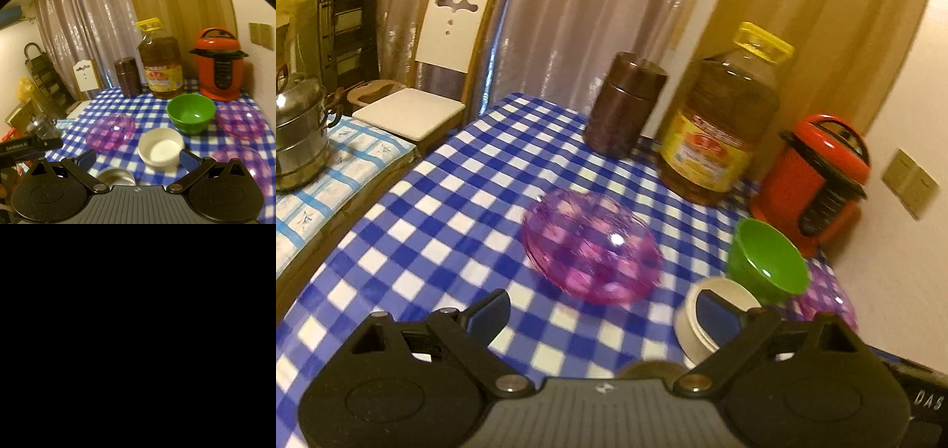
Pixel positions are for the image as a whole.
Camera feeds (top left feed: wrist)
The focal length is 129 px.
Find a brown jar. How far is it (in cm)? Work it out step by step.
Position in the image: (128, 76)
Opposite edges: (118, 80), (139, 75)
Apparent span = √((139 - 118)² + (80 - 75)²) = 22 px
True span ≈ 11.0 cm
Depth = focal length · true span / apparent span = 129 · 11.0 / 22 = 64.5 cm
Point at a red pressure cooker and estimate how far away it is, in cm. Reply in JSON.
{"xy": [220, 63], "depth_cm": 35.7}
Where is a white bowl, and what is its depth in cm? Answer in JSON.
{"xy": [161, 149], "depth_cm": 36.7}
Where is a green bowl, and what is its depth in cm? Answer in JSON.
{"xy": [191, 112], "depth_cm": 42.2}
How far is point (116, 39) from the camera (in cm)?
137.1
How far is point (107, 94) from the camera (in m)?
0.773
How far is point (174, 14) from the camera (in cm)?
45.3
